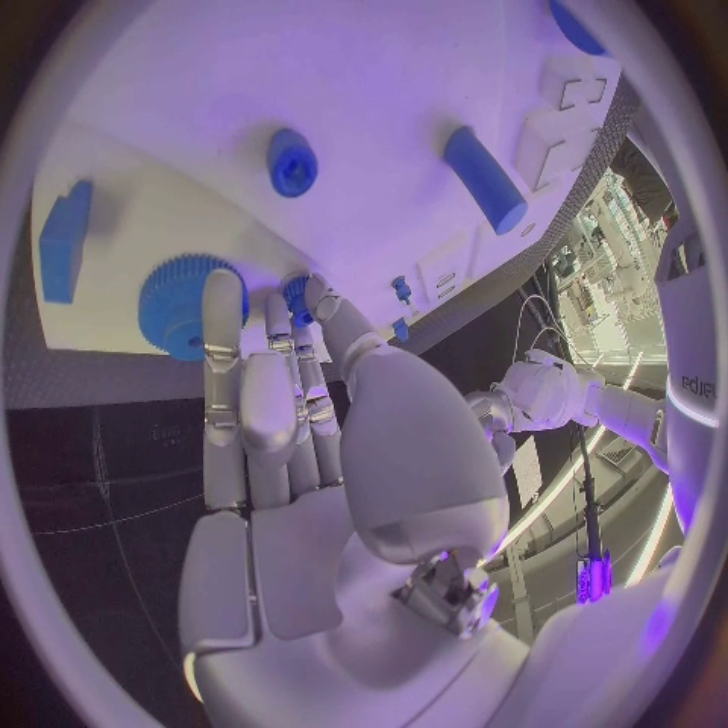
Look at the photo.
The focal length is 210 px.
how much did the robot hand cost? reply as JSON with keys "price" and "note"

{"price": null, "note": "can't tell the price from a photo"}

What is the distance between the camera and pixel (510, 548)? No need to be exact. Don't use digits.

Seventy-three inches.

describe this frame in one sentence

A grey robotic hand reaches toward blue gears and other blue parts on a white surface under purplish light, with another robot hand off to the right.

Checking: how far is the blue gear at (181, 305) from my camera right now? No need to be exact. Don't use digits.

Three inches.

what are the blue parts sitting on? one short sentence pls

They're on a white surface.

